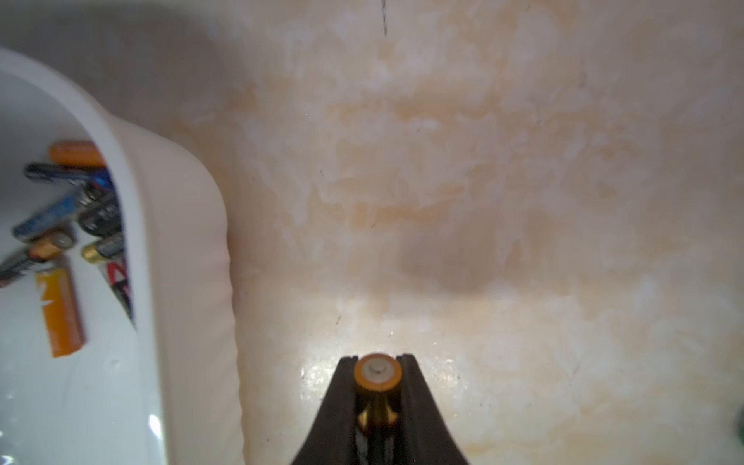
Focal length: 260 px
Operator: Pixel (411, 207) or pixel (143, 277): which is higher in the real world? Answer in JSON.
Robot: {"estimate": "pixel (143, 277)"}
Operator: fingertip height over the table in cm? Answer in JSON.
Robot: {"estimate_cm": 5.0}
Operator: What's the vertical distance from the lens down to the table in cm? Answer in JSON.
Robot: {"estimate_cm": 14.2}
